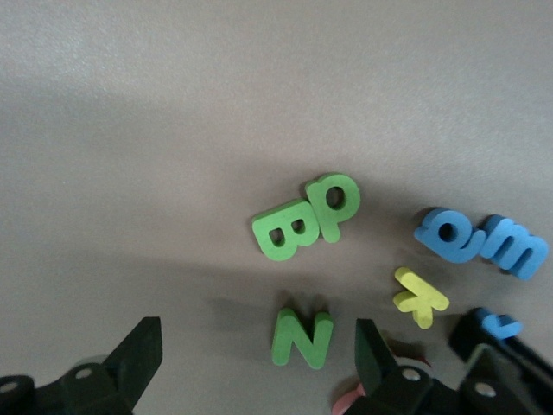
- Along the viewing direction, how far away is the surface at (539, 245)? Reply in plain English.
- About 17.7 cm from the camera.
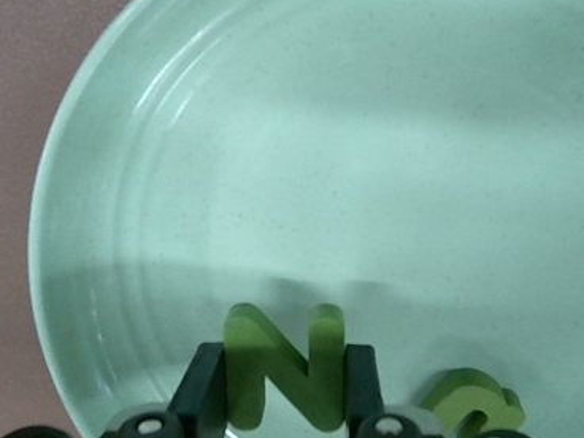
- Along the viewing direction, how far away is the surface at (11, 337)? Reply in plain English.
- About 20.2 cm from the camera.
